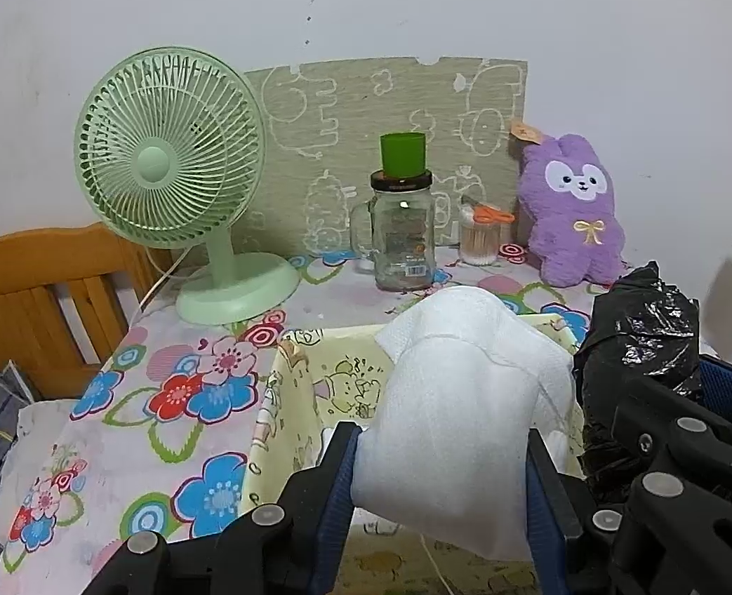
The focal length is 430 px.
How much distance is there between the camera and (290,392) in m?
0.27

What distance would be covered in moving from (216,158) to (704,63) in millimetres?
734

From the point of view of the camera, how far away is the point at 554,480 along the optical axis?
0.08m

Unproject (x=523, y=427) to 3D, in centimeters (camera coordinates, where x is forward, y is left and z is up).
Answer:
(10.5, -4.1, -3.5)

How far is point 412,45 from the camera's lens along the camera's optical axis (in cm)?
51.4

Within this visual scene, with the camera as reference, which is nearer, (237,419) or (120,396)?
(237,419)

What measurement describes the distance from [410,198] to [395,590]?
15.61 inches

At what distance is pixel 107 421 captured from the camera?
0.37 meters

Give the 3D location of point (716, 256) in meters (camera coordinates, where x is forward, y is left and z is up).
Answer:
(0.633, -0.671, 0.093)

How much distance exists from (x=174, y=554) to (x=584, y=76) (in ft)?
2.23

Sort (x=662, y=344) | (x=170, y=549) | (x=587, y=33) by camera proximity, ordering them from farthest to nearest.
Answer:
1. (x=587, y=33)
2. (x=662, y=344)
3. (x=170, y=549)

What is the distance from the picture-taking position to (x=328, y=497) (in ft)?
0.27

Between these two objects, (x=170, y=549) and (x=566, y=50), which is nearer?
(x=170, y=549)

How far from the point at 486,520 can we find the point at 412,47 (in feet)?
1.90

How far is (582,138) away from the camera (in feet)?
1.78

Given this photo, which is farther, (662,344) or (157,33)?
(157,33)

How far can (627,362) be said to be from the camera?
10.8cm

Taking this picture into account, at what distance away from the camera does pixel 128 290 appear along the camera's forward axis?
2.274ft

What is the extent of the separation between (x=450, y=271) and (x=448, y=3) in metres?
0.38

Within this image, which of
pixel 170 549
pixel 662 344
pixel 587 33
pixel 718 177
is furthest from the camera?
pixel 718 177

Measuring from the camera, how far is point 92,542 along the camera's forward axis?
0.813 ft

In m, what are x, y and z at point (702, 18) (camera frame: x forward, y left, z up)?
(0.428, -0.512, 0.475)

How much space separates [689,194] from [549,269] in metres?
0.36
